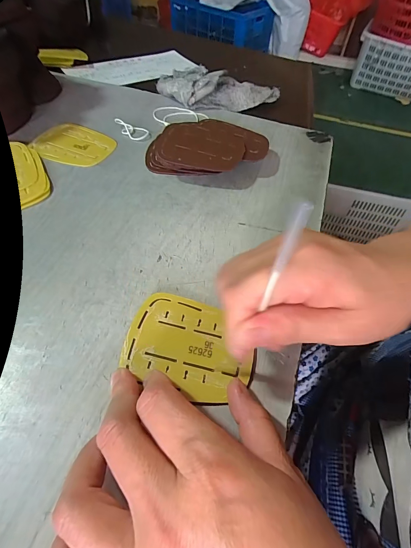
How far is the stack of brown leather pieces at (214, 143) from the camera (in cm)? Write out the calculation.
Endpoints: (148, 146), (269, 146)
Actual size ≈ 13.1 cm
Size in pixels = 269 - 148 = 121 px
Focal length ≈ 310 px
Depth = focal length · actual size / size in pixels = 310 · 13.1 / 121 = 33.6 cm
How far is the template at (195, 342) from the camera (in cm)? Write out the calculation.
Endpoints: (130, 325), (253, 375)
Actual size ≈ 9.0 cm
Size in pixels = √((253 - 130)² + (375 - 325)²) = 133 px
Depth = focal length · actual size / size in pixels = 310 · 9.0 / 133 = 21.0 cm
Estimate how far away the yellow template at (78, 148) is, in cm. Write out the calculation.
Endpoints: (38, 136), (110, 154)
Actual size ≈ 8.4 cm
Size in pixels = √((110 - 38)² + (154 - 136)²) = 74 px
Depth = focal length · actual size / size in pixels = 310 · 8.4 / 74 = 35.2 cm
